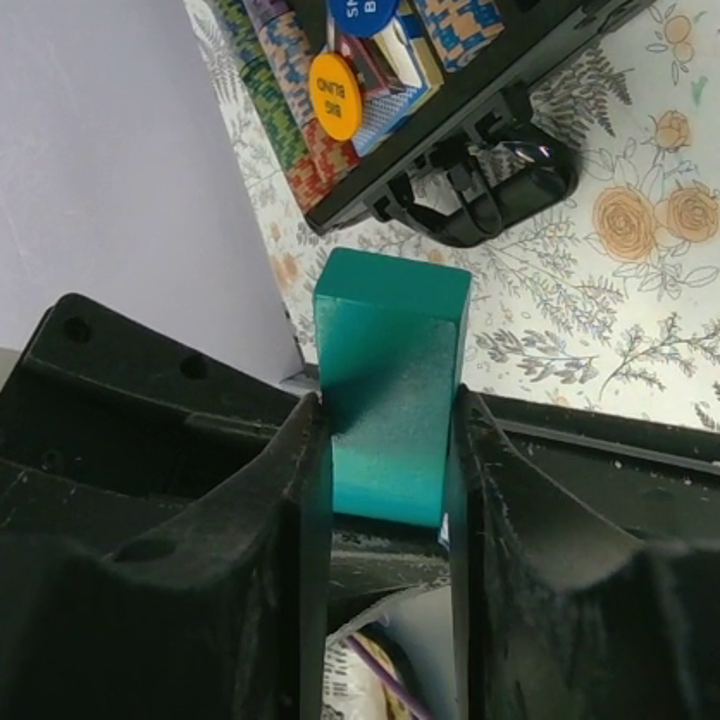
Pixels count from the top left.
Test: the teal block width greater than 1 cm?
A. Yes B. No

A. Yes

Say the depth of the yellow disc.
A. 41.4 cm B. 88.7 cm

A. 41.4 cm

